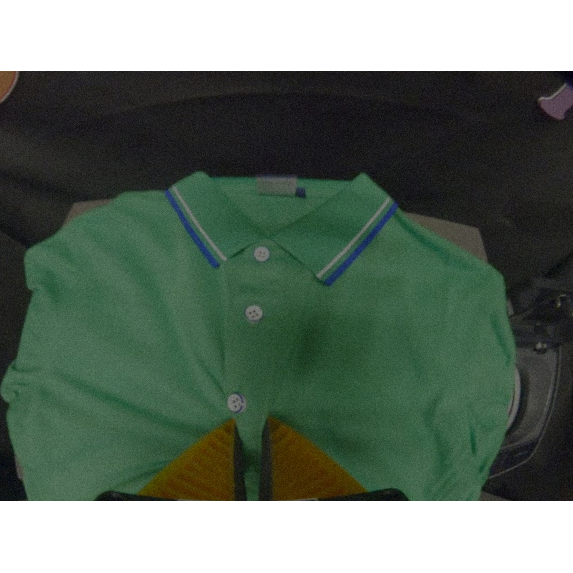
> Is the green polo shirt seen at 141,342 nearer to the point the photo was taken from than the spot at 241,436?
no
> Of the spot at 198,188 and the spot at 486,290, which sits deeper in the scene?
the spot at 198,188
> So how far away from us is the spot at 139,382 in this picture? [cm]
about 13.6 cm
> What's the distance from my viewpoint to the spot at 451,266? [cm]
about 17.7 cm
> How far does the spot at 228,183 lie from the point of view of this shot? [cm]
about 20.9 cm
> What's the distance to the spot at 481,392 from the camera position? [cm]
about 14.1 cm
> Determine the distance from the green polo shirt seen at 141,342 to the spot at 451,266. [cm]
about 21.0 cm
